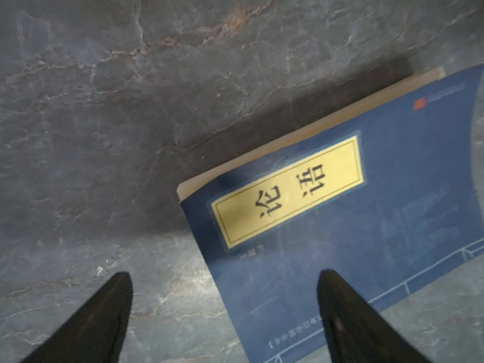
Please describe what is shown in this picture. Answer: The picture shows a dark blue book with Chinese characters on a yellow title label, lying on a grey veined surface, with two dark gripper fingers at the lower edge.
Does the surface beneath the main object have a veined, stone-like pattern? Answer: Yes, the surface has a veined, stone-like pattern.
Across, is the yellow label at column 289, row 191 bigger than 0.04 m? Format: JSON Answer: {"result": false}
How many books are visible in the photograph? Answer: There is one book visible in the photograph.
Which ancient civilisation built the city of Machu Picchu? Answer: The Inca civilisation
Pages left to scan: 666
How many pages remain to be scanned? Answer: 666 pages
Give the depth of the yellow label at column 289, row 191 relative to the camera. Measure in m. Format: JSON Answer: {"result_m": 0.132}
